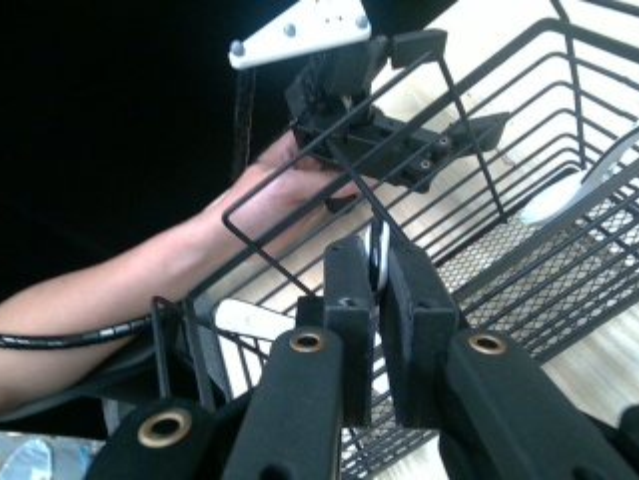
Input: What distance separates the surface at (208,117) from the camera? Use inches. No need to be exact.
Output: 43 inches.
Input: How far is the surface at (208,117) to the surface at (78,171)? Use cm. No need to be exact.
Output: 35 centimetres.
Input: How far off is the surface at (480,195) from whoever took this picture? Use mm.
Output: 289 millimetres.
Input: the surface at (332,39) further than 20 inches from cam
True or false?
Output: False.
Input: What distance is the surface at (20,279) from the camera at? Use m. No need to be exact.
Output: 1.12 metres.
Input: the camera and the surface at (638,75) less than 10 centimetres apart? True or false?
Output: False.
